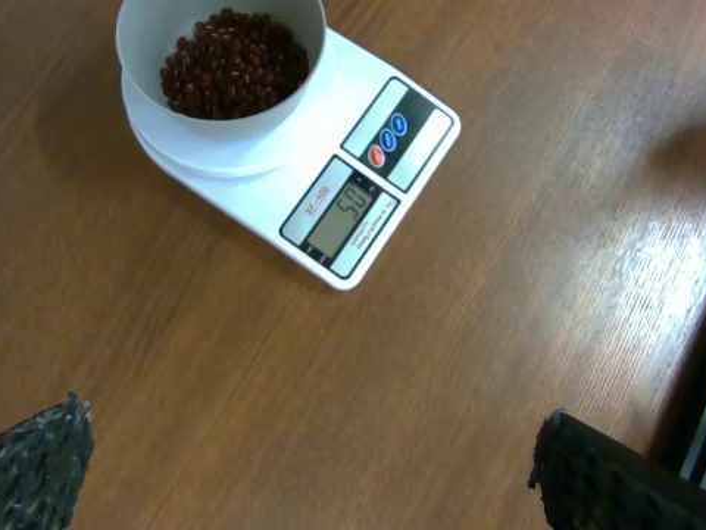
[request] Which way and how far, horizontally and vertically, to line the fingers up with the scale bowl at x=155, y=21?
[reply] left 104 mm, then up 79 mm
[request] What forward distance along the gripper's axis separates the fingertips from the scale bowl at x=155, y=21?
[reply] 263 mm
